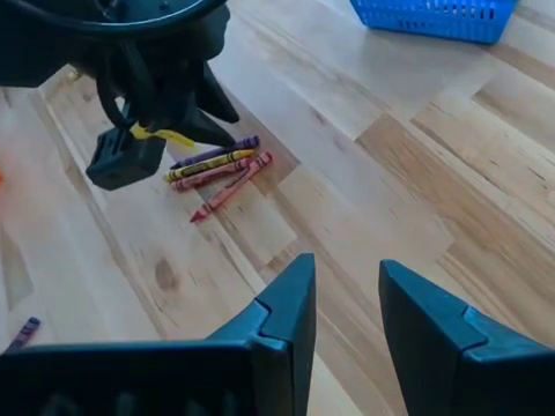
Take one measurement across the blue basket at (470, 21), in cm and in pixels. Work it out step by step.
Physical size ~ 12.9 cm
Edge pixels: (362, 21), (508, 21)
Size in pixels = 508 - 362 = 146 px
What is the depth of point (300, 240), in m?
0.30
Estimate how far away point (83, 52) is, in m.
0.22
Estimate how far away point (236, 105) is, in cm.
37.5
